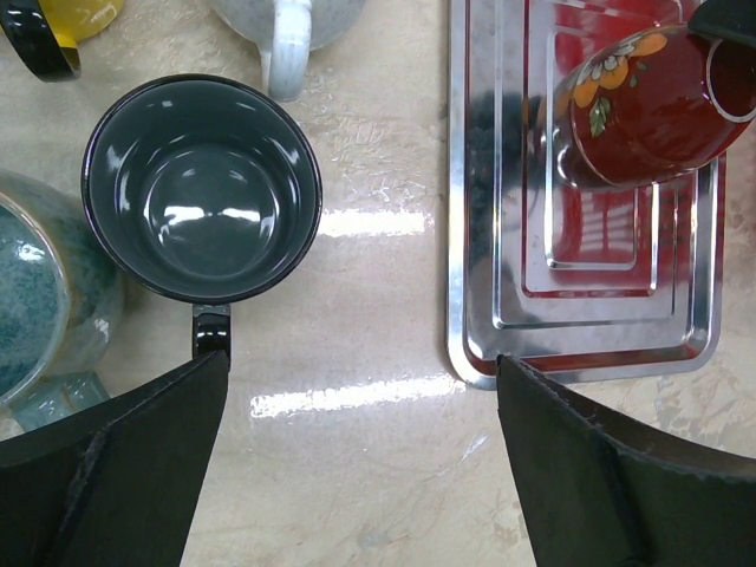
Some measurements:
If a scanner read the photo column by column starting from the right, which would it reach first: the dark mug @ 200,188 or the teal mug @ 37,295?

the dark mug

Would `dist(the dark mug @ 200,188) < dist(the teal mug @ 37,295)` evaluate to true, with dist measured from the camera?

no

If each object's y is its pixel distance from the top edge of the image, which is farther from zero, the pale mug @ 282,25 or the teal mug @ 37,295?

the teal mug

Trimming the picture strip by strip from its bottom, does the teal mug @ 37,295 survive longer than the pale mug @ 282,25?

no

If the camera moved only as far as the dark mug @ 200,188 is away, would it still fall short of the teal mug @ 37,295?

no

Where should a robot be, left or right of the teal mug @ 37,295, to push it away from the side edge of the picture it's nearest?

left

